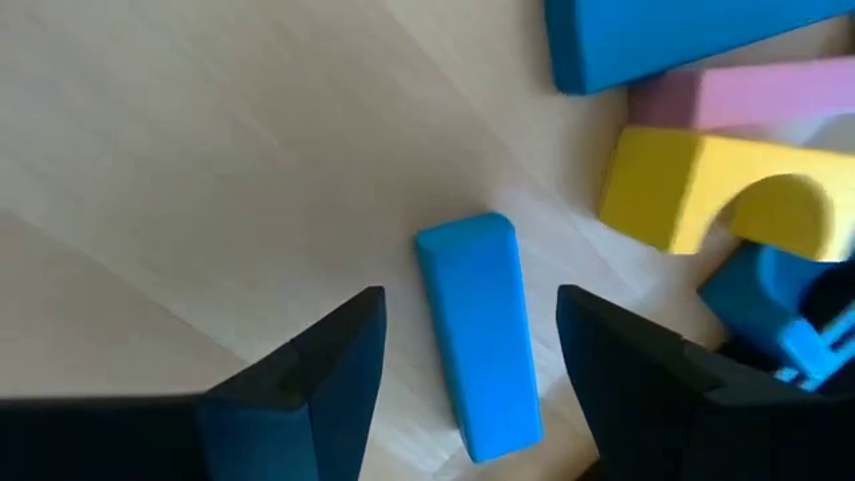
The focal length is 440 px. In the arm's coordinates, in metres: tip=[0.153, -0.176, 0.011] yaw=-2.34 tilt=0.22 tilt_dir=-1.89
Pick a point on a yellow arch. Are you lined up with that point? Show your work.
Yellow arch: pixel (710, 201)
Going straight down, the gripper lands at: (462, 302)
Error right in the image ≈ 0.058 m
Error up in the image ≈ 0.028 m
Image right, in the arm's axes = (cos(yaw), sin(yaw)) = (cos(-2.34), sin(-2.34)) = (-0.696, -0.718)
Image up, in the arm's axes = (-sin(yaw), cos(yaw)) = (0.718, -0.696)
Move = error right · image right + error up · image up = 0.058 · (-0.696, -0.718) + 0.028 · (0.718, -0.696) = (-0.020, -0.061) m
New position = tip + move = (0.153, -0.176) + (-0.020, -0.061) = (0.133, -0.237) m
Length of the move = √((-0.020)² + (-0.061)²) = 0.064 m
Lined up (within 0.02 m)? 0.064 ≥ 0.02, so no
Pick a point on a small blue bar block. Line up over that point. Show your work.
Small blue bar block: pixel (481, 341)
Going straight down, the gripper lands at: (462, 302)
Error right in the image ≈ 0.007 m
Error up in the image ≈ -0.013 m
Image right, in the arm's axes = (cos(yaw), sin(yaw)) = (cos(-2.34), sin(-2.34)) = (-0.696, -0.718)
Image up, in the arm's axes = (-sin(yaw), cos(yaw)) = (0.718, -0.696)
Move = error right · image right + error up · image up = 0.007 · (-0.696, -0.718) + (-0.013) · (0.718, -0.696) = (-0.014, 0.004) m
New position = tip + move = (0.153, -0.176) + (-0.014, 0.004) = (0.139, -0.172) m
Length of the move = √((-0.014)² + 0.004²) = 0.015 m
Lined up already (within 0.02 m)? 0.015 < 0.02, so yes
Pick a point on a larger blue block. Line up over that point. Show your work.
Larger blue block: pixel (694, 32)
Going straight down, the gripper lands at: (462, 302)
Error right in the image ≈ 0.056 m
Error up in the image ≈ 0.068 m
Image right, in the arm's axes = (cos(yaw), sin(yaw)) = (cos(-2.34), sin(-2.34)) = (-0.696, -0.718)
Image up, in the arm's axes = (-sin(yaw), cos(yaw)) = (0.718, -0.696)
Move = error right · image right + error up · image up = 0.056 · (-0.696, -0.718) + 0.068 · (0.718, -0.696) = (0.010, -0.088) m
New position = tip + move = (0.153, -0.176) + (0.010, -0.088) = (0.163, -0.264) m
Length of the move = √(0.010² + (-0.088)²) = 0.089 m
Lined up already (within 0.02 m)? 0.089 ≥ 0.02, so no
